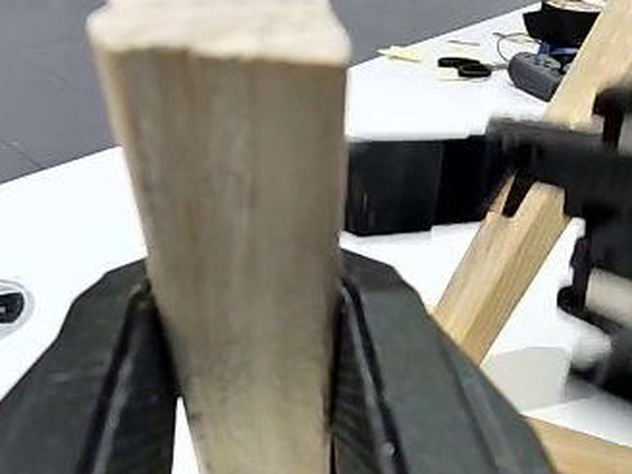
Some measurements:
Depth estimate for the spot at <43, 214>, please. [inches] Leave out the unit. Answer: 17.1
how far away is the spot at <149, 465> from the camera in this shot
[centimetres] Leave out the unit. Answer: 6.7
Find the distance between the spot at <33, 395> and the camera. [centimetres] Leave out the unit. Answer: 5.9
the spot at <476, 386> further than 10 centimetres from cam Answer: No
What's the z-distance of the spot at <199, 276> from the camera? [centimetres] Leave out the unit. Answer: 6.5
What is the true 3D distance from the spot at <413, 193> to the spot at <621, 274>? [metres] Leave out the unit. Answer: 0.057
